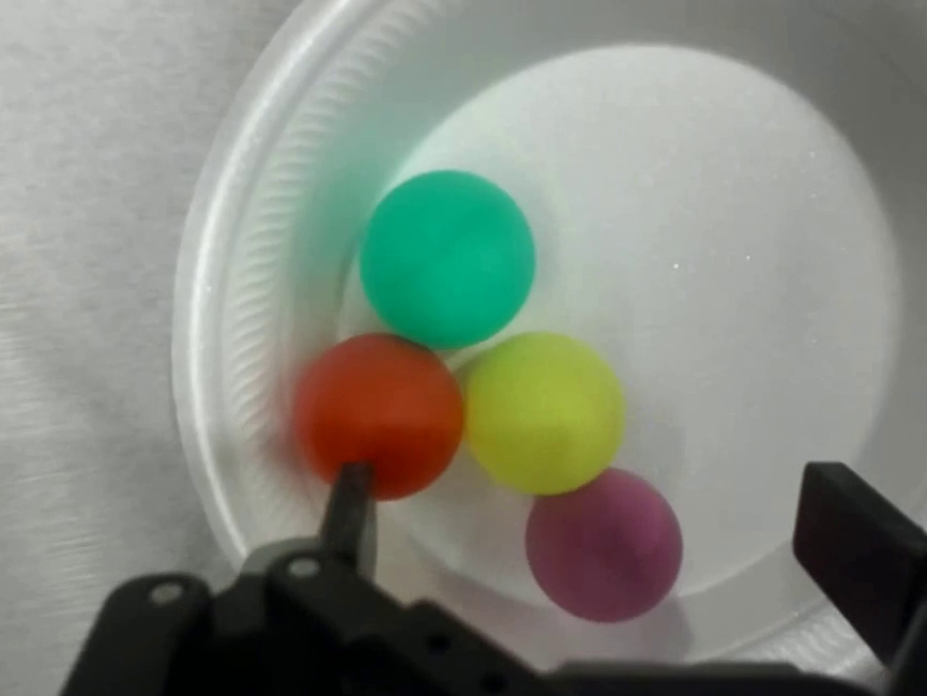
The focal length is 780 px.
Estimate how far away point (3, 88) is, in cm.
17.8
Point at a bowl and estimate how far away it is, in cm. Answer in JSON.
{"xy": [792, 169], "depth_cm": 20.3}
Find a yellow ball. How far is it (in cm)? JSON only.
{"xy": [544, 392], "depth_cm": 17.3}
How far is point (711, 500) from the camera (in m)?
0.226
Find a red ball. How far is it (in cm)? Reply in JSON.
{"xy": [378, 394], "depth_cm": 16.6}
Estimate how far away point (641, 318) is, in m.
0.210
